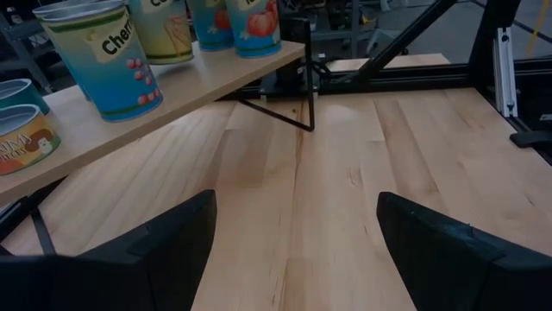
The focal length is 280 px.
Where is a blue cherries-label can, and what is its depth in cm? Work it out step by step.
Position in the image: (92, 30)
Edge pixels: (77, 73), (139, 42)
Size in the image = sqrt((139 - 77)^2 + (73 - 42)^2) = 69 px
Actual size: about 6.4 cm
Depth = focal length * actual size / size in the image = 280 * 6.4 / 69 = 26.0 cm
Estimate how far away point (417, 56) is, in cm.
66.4
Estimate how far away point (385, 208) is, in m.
0.101
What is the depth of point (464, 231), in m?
0.073
